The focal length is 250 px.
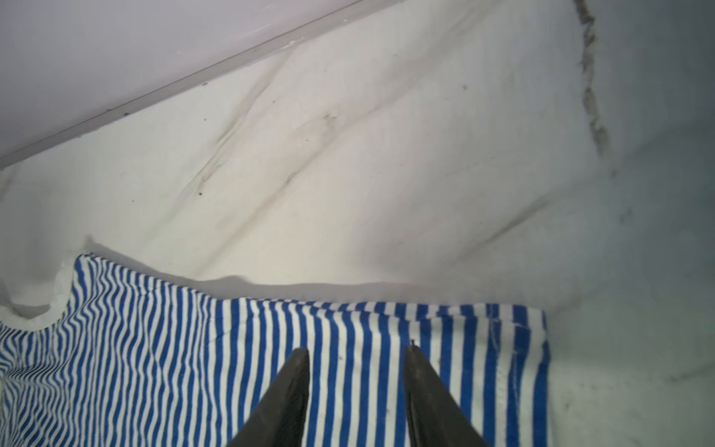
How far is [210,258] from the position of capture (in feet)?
0.568

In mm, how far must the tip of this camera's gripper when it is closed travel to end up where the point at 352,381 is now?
44

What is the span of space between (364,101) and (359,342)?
121 millimetres

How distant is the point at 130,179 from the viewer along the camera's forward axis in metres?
0.214

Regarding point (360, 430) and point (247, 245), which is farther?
point (247, 245)

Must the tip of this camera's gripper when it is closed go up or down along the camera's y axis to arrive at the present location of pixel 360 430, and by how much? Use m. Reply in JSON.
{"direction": "down", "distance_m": 0.049}

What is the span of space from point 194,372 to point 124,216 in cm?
13.9

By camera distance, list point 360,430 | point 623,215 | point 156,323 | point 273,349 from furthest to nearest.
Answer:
1. point 156,323
2. point 273,349
3. point 360,430
4. point 623,215

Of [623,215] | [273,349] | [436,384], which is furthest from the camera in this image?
[273,349]

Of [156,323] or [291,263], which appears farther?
[156,323]

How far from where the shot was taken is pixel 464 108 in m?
0.119

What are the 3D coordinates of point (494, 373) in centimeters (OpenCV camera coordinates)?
(6.0, 6.2, 10.7)

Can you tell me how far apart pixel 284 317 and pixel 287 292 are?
1.3cm

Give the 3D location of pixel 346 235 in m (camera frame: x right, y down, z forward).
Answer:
(-0.003, 0.008, 0.137)

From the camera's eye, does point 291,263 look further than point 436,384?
Yes

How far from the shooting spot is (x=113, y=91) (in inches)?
9.30

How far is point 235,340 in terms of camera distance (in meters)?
0.159

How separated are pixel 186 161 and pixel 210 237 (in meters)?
0.061

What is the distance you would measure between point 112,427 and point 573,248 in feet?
1.071

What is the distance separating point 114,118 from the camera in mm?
232

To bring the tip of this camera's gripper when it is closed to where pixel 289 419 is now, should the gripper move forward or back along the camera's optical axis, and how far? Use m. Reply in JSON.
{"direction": "back", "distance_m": 0.022}

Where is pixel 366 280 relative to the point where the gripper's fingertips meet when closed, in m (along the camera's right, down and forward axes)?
(0.006, -0.021, 0.036)

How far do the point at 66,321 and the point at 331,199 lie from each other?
0.289 metres

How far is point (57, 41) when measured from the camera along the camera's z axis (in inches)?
7.37

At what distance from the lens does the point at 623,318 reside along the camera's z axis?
9.3 cm

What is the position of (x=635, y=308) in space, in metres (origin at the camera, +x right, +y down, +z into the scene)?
(0.104, 0.031, 0.092)

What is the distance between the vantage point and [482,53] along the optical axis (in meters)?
0.118
